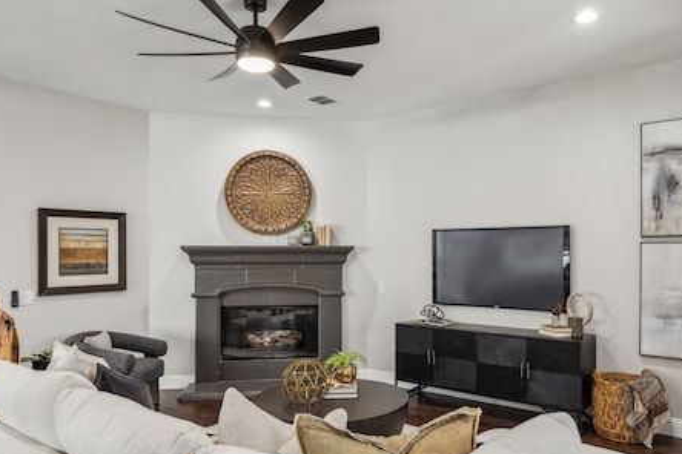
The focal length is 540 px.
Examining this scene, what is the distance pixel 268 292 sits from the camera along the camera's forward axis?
5569 millimetres

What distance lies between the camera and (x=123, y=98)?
5.13 metres

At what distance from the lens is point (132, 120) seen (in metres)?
5.45

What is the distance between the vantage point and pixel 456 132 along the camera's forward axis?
5135mm

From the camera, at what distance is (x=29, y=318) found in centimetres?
465

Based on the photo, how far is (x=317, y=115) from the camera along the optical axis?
5663 mm

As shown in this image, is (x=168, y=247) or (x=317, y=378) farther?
(x=168, y=247)

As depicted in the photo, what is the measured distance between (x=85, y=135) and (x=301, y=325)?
2737 mm

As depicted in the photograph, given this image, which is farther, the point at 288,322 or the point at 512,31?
the point at 288,322

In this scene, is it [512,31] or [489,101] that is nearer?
[512,31]

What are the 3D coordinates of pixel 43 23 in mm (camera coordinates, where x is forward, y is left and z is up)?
(3533, 1830, 1254)

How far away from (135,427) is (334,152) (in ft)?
14.5

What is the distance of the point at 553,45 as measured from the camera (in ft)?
12.0

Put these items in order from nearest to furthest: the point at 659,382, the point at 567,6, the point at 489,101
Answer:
1. the point at 567,6
2. the point at 659,382
3. the point at 489,101

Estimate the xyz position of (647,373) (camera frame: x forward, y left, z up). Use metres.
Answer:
(3.77, -2.23, -1.07)

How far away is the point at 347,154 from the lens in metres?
5.81

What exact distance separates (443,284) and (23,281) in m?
3.63

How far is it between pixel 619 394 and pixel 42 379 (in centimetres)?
349

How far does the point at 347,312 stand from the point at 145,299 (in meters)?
2.03

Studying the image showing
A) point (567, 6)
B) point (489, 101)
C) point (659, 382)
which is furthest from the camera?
point (489, 101)

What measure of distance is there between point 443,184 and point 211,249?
2.35 metres

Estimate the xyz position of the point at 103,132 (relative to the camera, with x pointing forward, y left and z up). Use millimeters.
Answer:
(5230, 2197, 872)

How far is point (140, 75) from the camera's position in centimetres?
447
